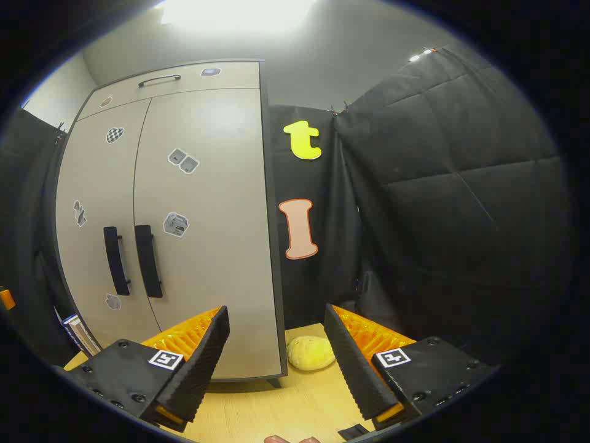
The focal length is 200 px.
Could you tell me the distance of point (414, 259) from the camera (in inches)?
22.89

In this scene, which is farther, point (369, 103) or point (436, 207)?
point (369, 103)

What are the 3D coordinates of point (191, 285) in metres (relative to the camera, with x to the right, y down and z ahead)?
(-0.182, 0.129, 0.300)

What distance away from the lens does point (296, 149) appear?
102.7 cm

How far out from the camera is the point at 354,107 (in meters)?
0.82

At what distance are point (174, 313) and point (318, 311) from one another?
91.9 centimetres

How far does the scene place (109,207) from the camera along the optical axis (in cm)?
24.5

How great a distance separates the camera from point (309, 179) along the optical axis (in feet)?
3.43

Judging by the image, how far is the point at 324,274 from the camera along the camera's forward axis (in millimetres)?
1045

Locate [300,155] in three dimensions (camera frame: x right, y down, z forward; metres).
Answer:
(0.034, -0.411, 1.035)

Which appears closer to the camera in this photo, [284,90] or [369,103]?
[369,103]

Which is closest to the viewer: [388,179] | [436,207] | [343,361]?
[343,361]

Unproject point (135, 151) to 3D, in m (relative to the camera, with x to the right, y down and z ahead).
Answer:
(-0.291, -0.152, 0.258)

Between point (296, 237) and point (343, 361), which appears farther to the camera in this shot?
point (296, 237)

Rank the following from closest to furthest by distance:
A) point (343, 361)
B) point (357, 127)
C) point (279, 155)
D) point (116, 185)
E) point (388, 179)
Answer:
point (343, 361) → point (116, 185) → point (388, 179) → point (357, 127) → point (279, 155)

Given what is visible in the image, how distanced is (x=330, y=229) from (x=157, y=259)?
886 mm

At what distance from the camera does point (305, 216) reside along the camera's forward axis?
1010 mm

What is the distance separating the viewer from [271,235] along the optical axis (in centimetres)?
34.7

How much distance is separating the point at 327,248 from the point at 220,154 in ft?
2.79

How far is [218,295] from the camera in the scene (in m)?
0.32

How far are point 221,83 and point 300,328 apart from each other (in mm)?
1082

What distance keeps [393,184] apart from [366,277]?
50.0 cm

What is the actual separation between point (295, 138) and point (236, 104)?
0.76 m
